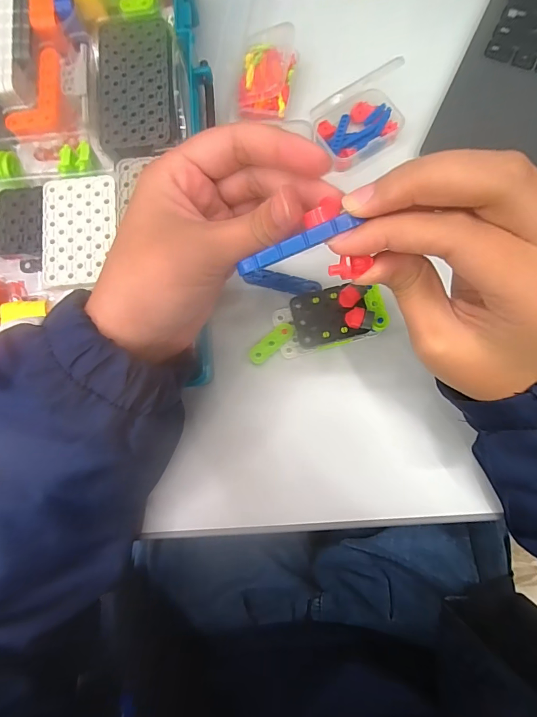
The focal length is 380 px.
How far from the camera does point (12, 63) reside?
10.74 inches

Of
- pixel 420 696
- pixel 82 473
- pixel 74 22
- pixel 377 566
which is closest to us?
pixel 82 473

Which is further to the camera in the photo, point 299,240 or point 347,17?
point 347,17

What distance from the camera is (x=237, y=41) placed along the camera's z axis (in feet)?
1.041

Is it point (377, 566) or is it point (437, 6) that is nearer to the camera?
point (437, 6)

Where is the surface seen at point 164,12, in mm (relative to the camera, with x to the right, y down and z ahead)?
(-76, -252, 275)

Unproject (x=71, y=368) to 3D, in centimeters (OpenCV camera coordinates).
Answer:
(-9.0, 0.5, 17.0)

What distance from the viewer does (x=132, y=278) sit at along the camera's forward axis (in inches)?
6.61

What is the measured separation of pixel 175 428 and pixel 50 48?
29.3 cm

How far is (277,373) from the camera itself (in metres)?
0.276

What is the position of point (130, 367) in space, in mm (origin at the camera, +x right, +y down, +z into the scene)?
(-64, 4, 171)

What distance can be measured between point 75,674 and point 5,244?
270mm

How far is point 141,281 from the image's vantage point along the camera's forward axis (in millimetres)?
167

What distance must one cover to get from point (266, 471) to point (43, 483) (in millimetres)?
137

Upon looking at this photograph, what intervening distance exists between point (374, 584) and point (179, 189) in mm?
408

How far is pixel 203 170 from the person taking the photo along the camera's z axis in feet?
0.560

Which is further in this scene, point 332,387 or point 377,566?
point 377,566

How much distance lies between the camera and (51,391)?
16.8 centimetres

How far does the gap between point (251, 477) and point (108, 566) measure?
103 millimetres

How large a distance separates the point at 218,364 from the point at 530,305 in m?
0.193

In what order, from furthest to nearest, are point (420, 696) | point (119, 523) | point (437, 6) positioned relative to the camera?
1. point (437, 6)
2. point (420, 696)
3. point (119, 523)

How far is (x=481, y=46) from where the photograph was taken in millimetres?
307

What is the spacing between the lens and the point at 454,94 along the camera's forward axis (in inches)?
11.82
